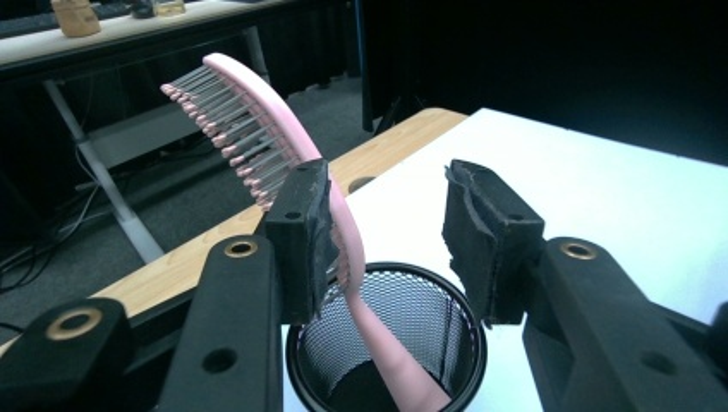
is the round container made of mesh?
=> yes, it's black mesh
Who's farther from the camera here, the spot at (512, 86) or the spot at (352, 62)?
=> The spot at (352, 62)
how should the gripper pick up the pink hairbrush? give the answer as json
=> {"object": "pink hairbrush", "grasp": "close the jaws gently around the pink frame or handle", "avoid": "squeezing or bending the bristles", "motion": "lift it straight up so the mesh holder doesn't tip over"}
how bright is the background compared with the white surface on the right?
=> much darker
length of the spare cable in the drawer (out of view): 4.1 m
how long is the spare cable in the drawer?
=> 4.1 m
Would you say the cup @ (426, 313) sits under 11 inches away from the camera? (yes/no)
=> Yes
Where along the depth axis is the spot at (188, 43), counting from the camera?
=> 36.3 inches
